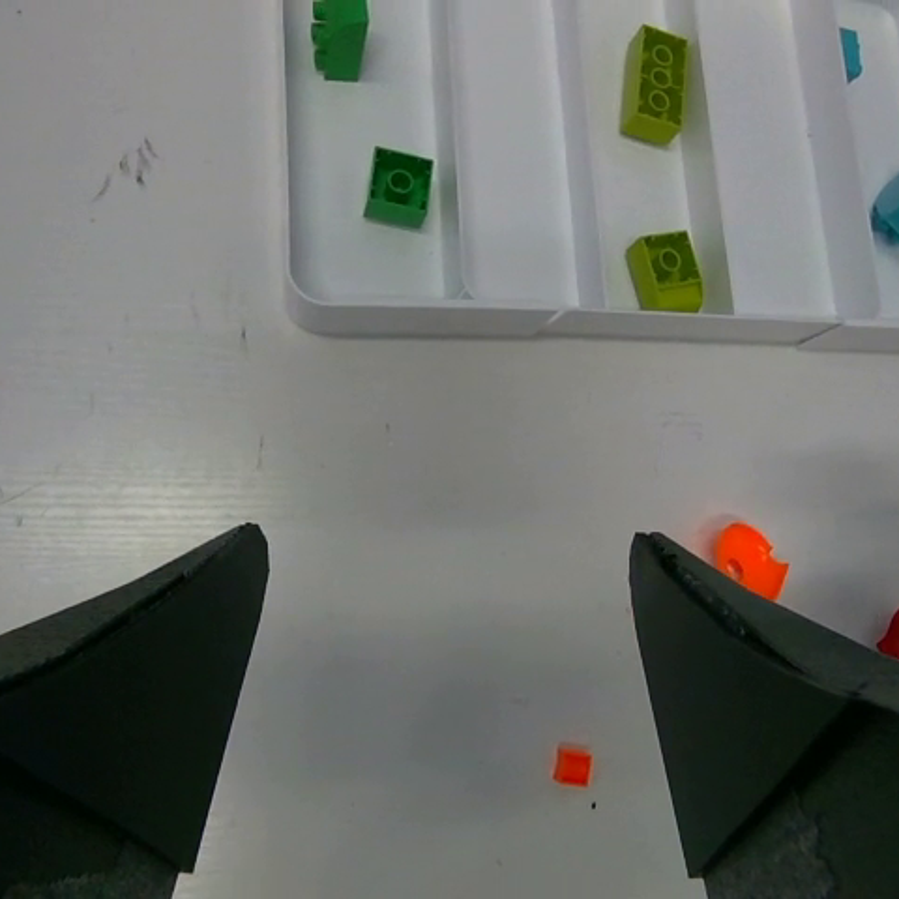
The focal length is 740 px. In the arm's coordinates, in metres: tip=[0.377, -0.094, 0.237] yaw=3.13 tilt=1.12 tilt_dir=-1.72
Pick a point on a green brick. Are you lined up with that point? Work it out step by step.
Green brick: pixel (658, 55)
Going straight down, the gripper lands at: (340, 586)
Error right in the picture ≈ 0.173 m
Error up in the picture ≈ 0.325 m
Picture right, in the arm's axes = (cos(yaw), sin(yaw)) = (cos(3.13), sin(3.13)) = (-1.000, 0.012)
Picture up, in the arm's axes = (-sin(yaw), cos(yaw)) = (-0.012, -1.000)
Move = error right * picture right + error up * picture up = 0.173 * (-1.000, 0.012) + 0.325 * (-0.012, -1.000) = (-0.177, -0.323) m
New position = tip + move = (0.377, -0.094) + (-0.177, -0.323) = (0.200, -0.417) m
Length of the move = sqrt((-0.177)^2 + (-0.323)^2) = 0.368 m
Lined up (within 0.02 m)? 0.368 >= 0.02, so no
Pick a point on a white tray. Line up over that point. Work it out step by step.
White tray: pixel (501, 88)
Going straight down, the gripper lands at: (340, 586)
Error right in the picture ≈ 0.078 m
Error up in the picture ≈ 0.292 m
Picture right, in the arm's axes = (cos(yaw), sin(yaw)) = (cos(3.13), sin(3.13)) = (-1.000, 0.012)
Picture up, in the arm's axes = (-sin(yaw), cos(yaw)) = (-0.012, -1.000)
Move = error right * picture right + error up * picture up = 0.078 * (-1.000, 0.012) + 0.292 * (-0.012, -1.000) = (-0.082, -0.291) m
New position = tip + move = (0.377, -0.094) + (-0.082, -0.291) = (0.295, -0.385) m
Length of the move = sqrt((-0.082)^2 + (-0.291)^2) = 0.302 m
Lined up already (within 0.02 m)? 0.302 >= 0.02, so no
